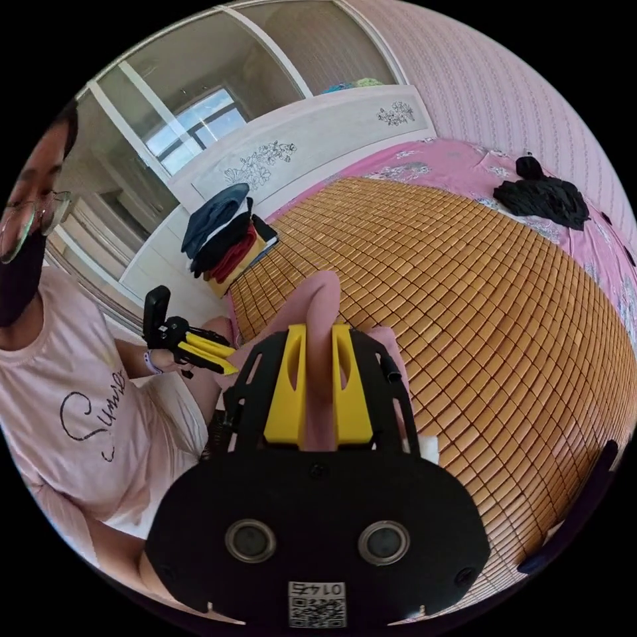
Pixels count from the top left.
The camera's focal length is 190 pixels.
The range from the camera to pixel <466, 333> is 0.274 meters.
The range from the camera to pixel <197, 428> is 0.358 meters.
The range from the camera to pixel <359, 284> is 0.428 meters.
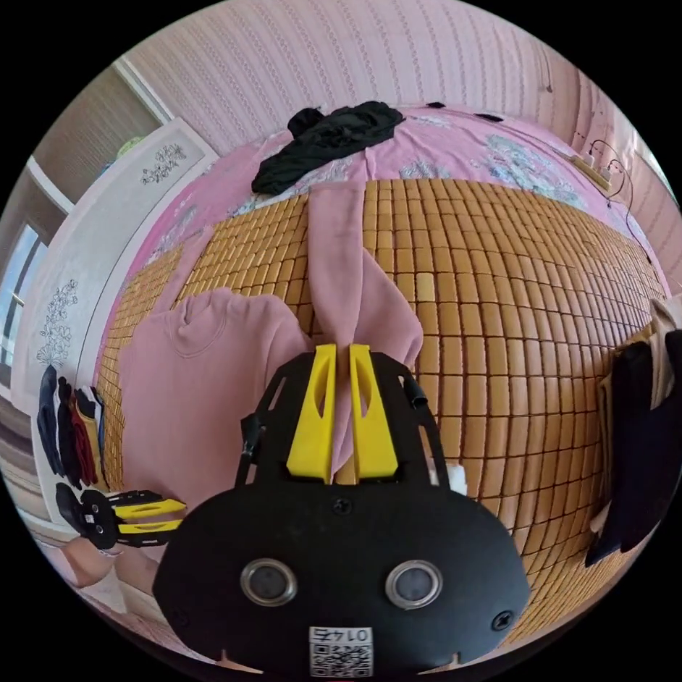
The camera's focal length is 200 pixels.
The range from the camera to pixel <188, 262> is 0.388 meters.
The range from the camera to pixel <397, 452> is 0.061 meters.
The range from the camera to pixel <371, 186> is 0.321 meters.
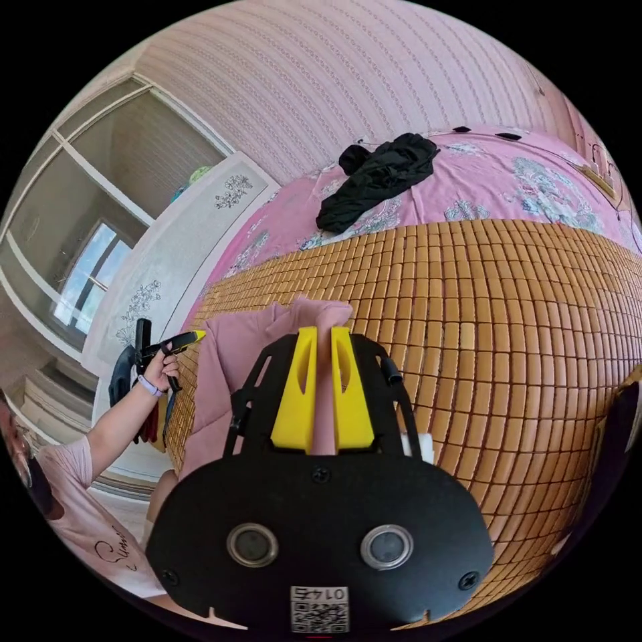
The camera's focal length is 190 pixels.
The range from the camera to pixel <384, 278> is 0.335 meters.
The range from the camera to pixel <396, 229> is 0.383 meters.
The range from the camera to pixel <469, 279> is 0.239 meters.
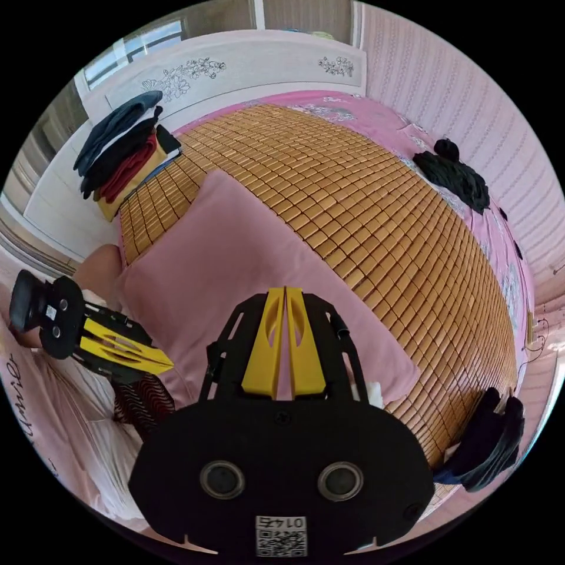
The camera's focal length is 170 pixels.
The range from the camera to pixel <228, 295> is 0.251 meters.
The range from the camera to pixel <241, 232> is 0.280 meters.
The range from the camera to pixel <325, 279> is 0.257 meters.
